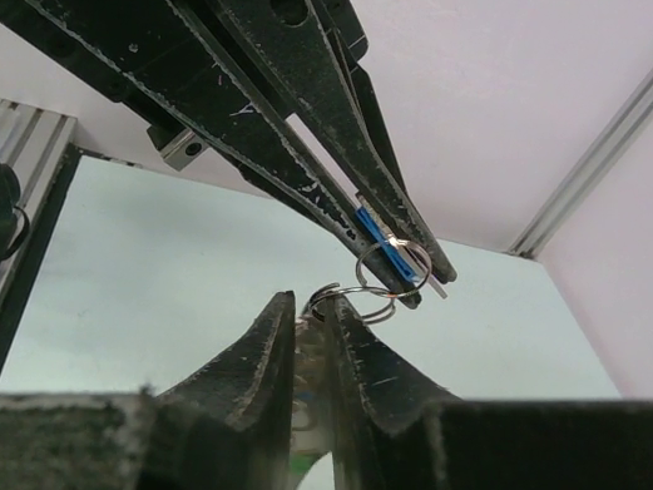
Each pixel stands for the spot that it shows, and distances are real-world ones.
**Question:** How far does pixel (544, 346) sit from pixel (265, 133)? Tell me briefly.
**Answer:** Just about 67.5 centimeters.

**Question:** Pixel (28, 351) from pixel (83, 19), distance? Answer in a sentence.
**Answer:** That's roughly 40.8 centimeters.

**Question:** From the camera's point of view, which is nearer: pixel (141, 25) or pixel (301, 223)? Tell me briefly.
**Answer:** Should be pixel (141, 25).

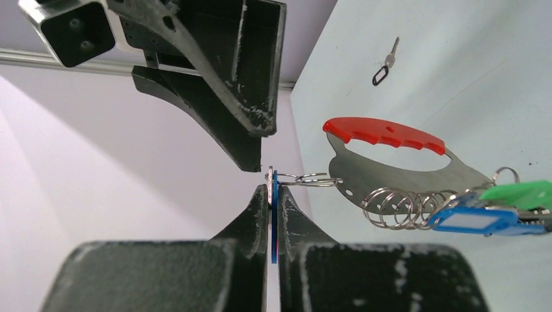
**Question:** How far does pixel (470, 237) sit from pixel (245, 29)? Tell me briefly.
**Answer:** Just about 38.8 centimeters.

**Question:** Pixel (282, 169) from pixel (340, 34), distance? Answer in a sentence.
**Answer:** That's roughly 41.2 centimeters.

**Question:** From the camera's point of view, which is nearer: pixel (340, 34) or pixel (470, 237)? Tell me briefly.
**Answer:** Should be pixel (470, 237).

